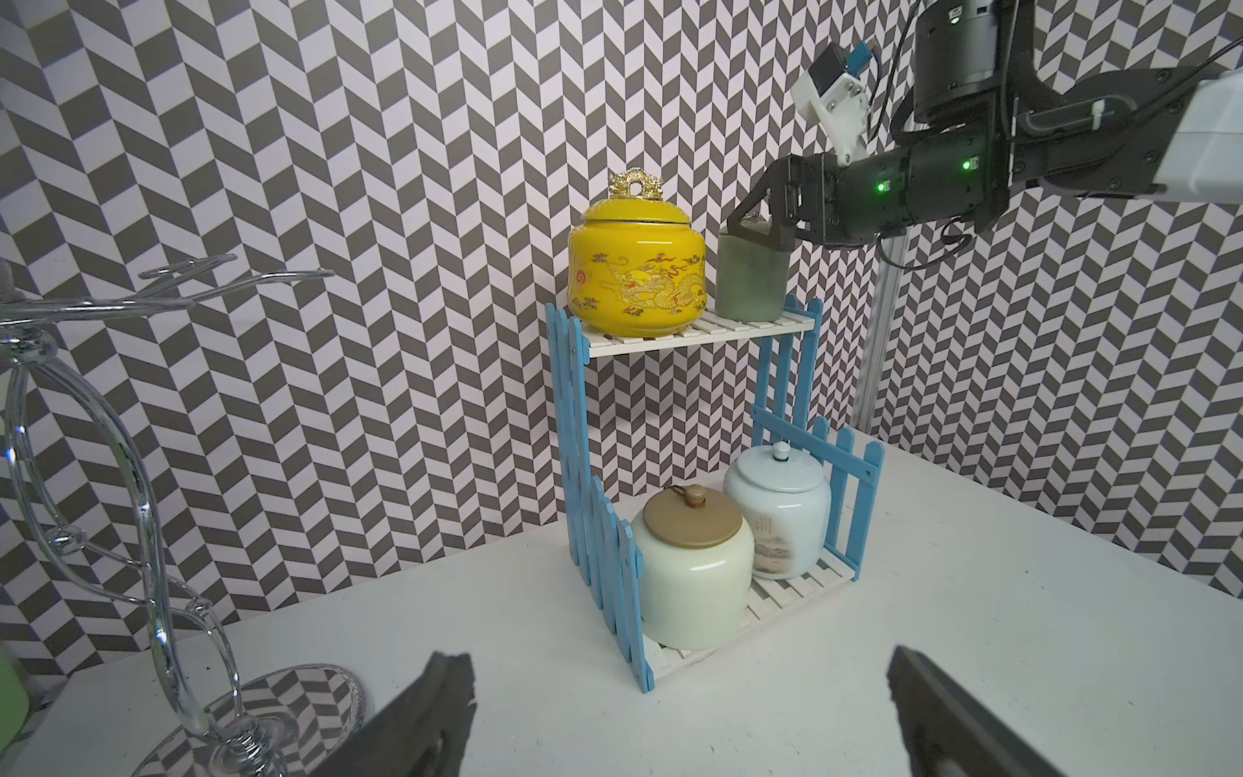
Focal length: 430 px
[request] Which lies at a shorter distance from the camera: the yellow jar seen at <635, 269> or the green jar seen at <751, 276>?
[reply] That's the yellow jar.
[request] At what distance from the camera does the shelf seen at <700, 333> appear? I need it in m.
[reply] That's 0.433 m.
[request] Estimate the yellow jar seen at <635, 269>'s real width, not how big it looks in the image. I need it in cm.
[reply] That'd be about 12.1 cm.
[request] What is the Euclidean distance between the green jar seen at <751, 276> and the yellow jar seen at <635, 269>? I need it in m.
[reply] Looks like 0.159 m.
